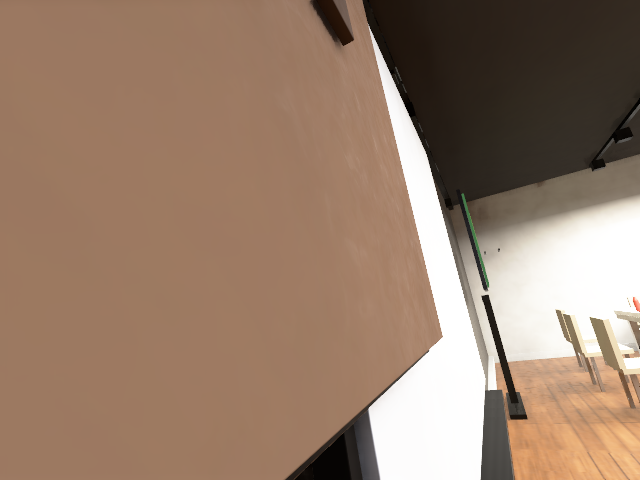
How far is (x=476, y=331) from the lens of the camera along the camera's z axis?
512.9 cm

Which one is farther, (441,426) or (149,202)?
(441,426)

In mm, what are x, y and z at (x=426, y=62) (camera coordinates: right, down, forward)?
(919, -1532, 2837)

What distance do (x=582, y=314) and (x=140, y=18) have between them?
25.257ft

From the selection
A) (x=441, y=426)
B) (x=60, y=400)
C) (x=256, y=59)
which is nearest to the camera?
(x=60, y=400)

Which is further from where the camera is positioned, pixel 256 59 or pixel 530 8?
pixel 530 8

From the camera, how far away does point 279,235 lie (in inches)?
8.40

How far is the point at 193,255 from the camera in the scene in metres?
0.14

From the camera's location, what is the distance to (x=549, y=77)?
10.883ft

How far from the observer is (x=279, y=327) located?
18.8 centimetres

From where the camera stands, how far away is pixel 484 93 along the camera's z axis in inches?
134.05

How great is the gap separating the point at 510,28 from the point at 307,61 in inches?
122.61

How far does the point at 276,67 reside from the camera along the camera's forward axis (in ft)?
0.91

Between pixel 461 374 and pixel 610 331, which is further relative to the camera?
pixel 610 331

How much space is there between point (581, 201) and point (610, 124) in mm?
2069

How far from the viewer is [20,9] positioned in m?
0.11

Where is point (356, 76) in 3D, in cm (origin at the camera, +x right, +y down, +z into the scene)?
(6.4, -28.7, 57.7)

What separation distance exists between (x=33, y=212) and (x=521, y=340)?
7.62 meters

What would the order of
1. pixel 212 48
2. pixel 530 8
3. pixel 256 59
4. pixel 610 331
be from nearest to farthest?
1. pixel 212 48
2. pixel 256 59
3. pixel 530 8
4. pixel 610 331

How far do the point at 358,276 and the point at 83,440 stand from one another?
259 millimetres

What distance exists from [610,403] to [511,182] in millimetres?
4074

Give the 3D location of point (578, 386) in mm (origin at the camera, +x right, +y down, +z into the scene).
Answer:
(3290, 1865, 4184)

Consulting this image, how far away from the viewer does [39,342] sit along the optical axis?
0.09 metres
